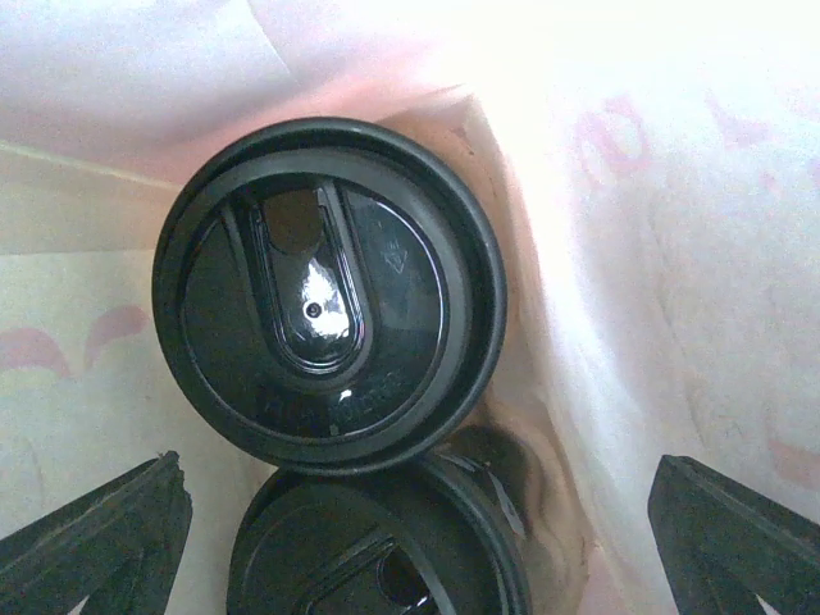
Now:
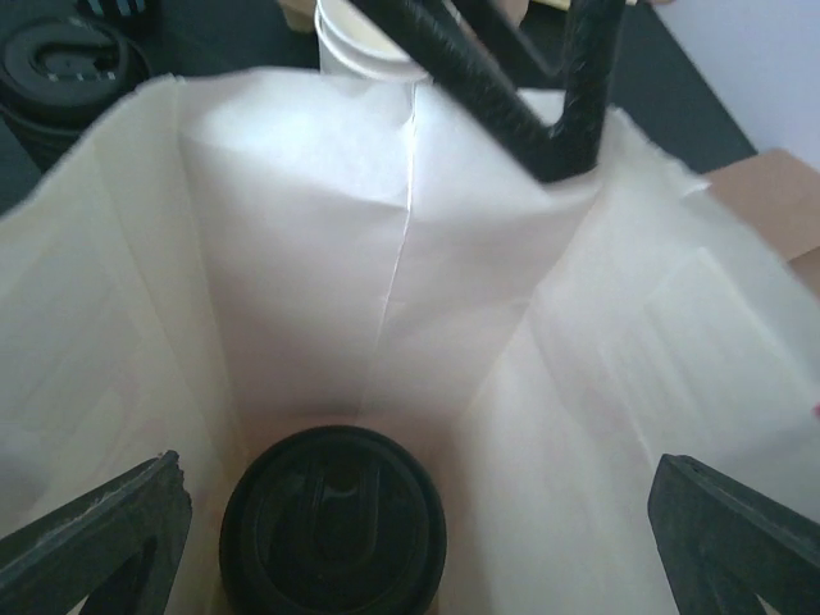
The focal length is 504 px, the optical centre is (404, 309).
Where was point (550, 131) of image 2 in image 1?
out of view
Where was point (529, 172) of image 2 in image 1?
out of view
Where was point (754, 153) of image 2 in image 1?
out of view
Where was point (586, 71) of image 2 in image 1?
moved
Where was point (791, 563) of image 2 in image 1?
on the gripper
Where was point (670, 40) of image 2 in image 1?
out of view
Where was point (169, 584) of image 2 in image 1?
on the gripper
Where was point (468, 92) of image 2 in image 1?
moved
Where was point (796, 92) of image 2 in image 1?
out of view
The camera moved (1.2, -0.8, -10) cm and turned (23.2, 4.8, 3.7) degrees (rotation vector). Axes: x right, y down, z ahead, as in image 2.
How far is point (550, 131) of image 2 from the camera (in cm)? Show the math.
Same point in image 1: out of view, so can't triangulate
Depth by eye: about 12.0 cm
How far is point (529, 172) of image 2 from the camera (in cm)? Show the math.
Same point in image 1: out of view, so can't triangulate
Depth by eye: about 13.0 cm
